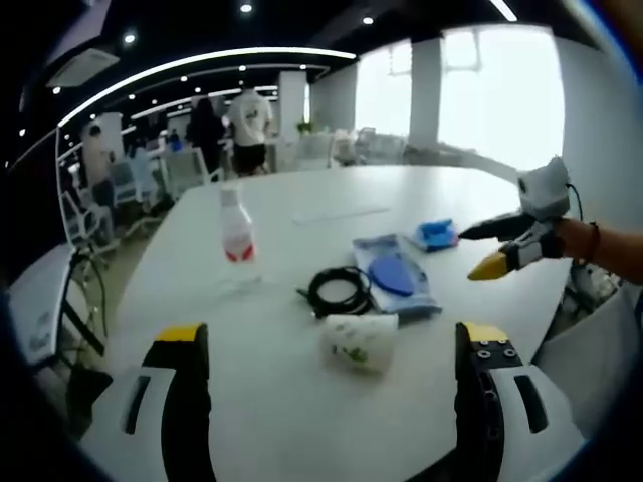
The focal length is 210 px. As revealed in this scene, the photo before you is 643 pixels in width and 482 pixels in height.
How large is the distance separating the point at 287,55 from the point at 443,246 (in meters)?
5.356

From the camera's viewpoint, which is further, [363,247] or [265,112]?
[265,112]

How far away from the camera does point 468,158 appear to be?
6.668 ft

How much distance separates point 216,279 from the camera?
1.161ft

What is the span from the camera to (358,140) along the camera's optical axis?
3046mm

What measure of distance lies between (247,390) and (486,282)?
455 mm

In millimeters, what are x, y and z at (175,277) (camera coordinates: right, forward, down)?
(-315, 346, 86)

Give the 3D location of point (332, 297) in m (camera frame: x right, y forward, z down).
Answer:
(0.004, 0.332, 0.100)

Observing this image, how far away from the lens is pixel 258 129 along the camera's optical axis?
226.3cm

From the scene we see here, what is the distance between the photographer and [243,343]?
0.246 metres

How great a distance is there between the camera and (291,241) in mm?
480

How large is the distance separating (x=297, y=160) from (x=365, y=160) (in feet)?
3.008

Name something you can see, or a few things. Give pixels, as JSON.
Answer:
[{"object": "red-labelled clear plastic bottle", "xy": [236, 239]}]

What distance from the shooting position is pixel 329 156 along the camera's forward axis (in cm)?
227.7

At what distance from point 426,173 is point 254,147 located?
2.071 meters

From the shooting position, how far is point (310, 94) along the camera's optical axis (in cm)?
586.1

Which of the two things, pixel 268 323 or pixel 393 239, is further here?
pixel 393 239

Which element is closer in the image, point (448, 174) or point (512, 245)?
point (512, 245)
